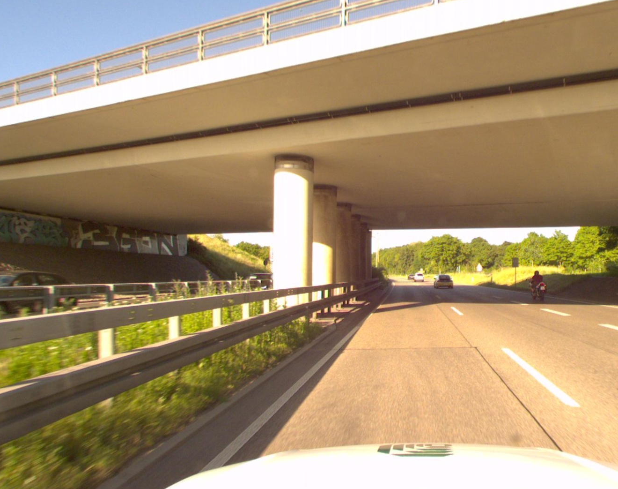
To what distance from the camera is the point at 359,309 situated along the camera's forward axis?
21.7m

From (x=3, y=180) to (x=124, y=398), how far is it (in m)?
23.3

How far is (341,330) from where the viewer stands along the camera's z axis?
13202mm

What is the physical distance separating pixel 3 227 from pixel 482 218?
107 feet

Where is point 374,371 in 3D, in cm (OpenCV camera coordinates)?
(111, 203, 723)

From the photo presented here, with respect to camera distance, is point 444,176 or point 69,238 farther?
point 69,238

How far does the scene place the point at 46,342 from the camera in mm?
3852

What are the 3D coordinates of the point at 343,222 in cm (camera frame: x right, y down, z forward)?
(215, -120, 2567)

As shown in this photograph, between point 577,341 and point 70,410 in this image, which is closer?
point 70,410

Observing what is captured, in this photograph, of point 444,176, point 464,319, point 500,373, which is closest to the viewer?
point 500,373

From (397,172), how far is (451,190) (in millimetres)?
4349

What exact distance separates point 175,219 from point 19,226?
9.86 metres

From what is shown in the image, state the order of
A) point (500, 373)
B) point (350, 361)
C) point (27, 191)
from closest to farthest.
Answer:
point (500, 373) < point (350, 361) < point (27, 191)

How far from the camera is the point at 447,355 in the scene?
8.22 metres

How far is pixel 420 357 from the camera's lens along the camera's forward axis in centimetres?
805

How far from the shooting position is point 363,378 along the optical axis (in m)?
6.70

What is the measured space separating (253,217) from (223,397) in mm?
30128

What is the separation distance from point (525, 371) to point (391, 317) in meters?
10.2

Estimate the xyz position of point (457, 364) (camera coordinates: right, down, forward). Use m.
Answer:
(2.55, 2.02, 7.31)

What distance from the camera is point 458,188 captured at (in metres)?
19.3

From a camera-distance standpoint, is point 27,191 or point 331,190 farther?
point 27,191

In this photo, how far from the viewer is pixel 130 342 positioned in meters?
6.56

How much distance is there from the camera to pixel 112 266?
140ft
